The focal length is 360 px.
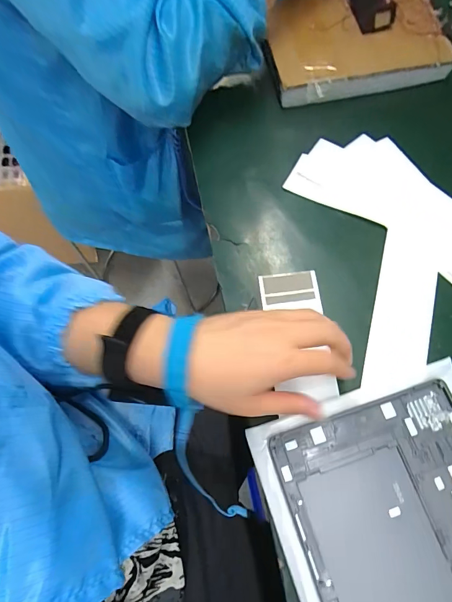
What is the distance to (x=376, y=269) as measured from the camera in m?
0.359

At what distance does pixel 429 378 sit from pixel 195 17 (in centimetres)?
39.5

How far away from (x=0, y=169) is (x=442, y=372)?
5.239ft

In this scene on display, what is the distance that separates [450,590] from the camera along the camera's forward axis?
208 mm

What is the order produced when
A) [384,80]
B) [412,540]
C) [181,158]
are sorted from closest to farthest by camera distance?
1. [412,540]
2. [384,80]
3. [181,158]

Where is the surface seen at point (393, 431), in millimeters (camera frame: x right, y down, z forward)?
(146, 116, 272)

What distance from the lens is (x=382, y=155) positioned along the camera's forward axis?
1.373ft

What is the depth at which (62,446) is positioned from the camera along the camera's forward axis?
0.216 metres

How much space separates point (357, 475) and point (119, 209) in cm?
65.2

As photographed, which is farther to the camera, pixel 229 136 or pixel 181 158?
pixel 181 158

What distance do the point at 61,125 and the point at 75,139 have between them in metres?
0.022

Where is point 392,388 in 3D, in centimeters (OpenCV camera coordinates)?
(15.1, 8.2, 28.9)

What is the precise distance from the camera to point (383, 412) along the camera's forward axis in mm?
281

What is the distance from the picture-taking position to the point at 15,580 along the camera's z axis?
164mm

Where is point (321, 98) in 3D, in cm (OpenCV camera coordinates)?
(12.1, -22.8, 46.9)

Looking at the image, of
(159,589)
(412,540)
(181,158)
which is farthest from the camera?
(181,158)

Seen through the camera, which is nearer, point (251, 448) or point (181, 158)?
point (251, 448)

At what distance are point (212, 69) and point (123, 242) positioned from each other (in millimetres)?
501

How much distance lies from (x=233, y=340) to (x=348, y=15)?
46.2 centimetres

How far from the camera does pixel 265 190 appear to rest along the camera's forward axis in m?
0.427

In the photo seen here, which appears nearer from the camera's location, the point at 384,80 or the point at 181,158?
the point at 384,80

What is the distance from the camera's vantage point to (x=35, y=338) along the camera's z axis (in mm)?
286

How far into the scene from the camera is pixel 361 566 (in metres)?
0.227
